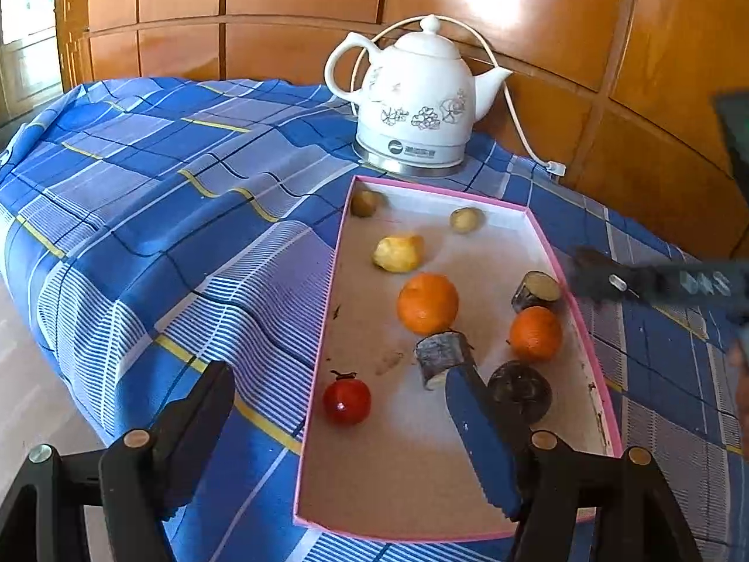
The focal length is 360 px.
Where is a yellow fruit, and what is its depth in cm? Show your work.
Position in the image: (395, 253)
Edges: (373, 253), (422, 253)
Size in pixels = 422 - 373 = 49 px
Actual size ≈ 3.9 cm
Distance from the camera = focal length × actual size / size in pixels = 360 × 3.9 / 49 = 28.7 cm
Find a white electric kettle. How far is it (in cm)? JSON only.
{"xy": [421, 100], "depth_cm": 37.1}
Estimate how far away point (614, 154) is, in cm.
43.6
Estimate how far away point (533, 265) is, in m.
0.31
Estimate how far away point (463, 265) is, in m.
0.30
